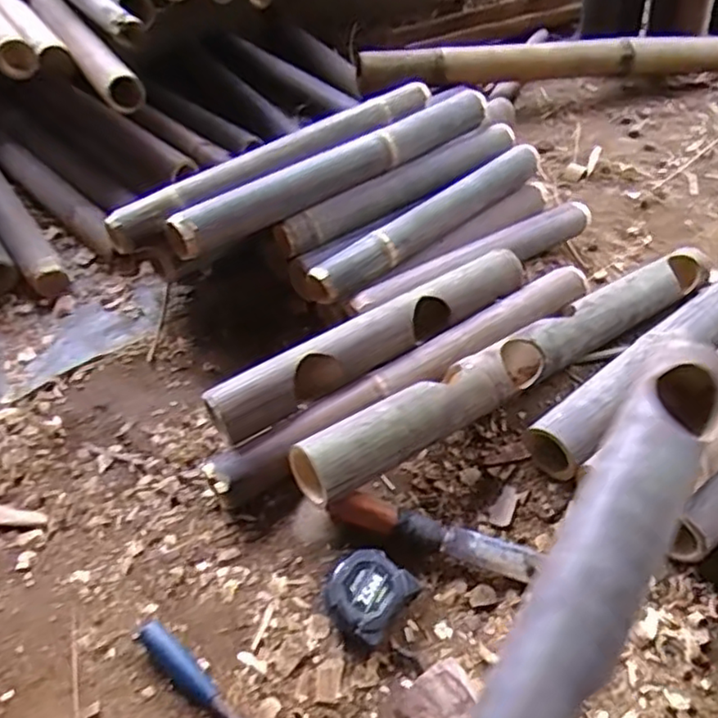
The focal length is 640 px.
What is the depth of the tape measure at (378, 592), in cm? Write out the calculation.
Edges: (391, 560), (339, 631)
Real size: about 9.2 cm
Size in pixels = sqrt((391 - 339)^2 + (631 - 560)^2) = 88 px
Depth = focal length * real size / size in pixels = 640 * 9.2 / 88 = 66.9 cm
